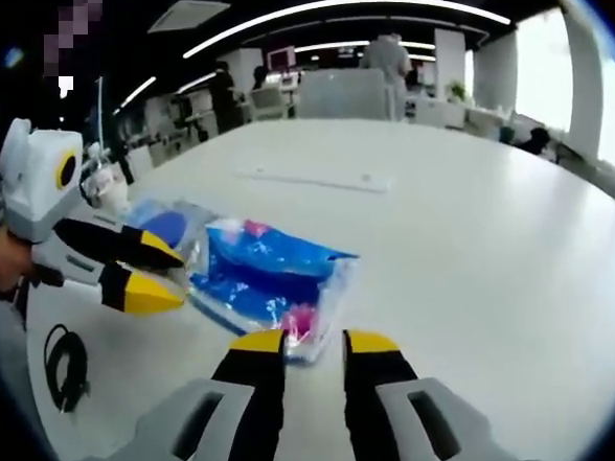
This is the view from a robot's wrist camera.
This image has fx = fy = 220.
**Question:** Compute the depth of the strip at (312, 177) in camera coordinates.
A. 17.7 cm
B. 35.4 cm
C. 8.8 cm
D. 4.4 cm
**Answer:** B

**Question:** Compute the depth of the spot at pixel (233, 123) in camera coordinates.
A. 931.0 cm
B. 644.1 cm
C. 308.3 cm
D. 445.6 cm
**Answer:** C

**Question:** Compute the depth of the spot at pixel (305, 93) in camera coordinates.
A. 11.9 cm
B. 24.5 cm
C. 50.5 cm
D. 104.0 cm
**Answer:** D

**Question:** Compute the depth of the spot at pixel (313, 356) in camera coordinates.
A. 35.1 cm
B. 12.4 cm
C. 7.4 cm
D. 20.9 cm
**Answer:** B

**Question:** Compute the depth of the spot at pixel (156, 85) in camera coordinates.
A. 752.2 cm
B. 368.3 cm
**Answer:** B

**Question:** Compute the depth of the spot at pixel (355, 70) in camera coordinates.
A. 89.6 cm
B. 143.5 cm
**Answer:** A

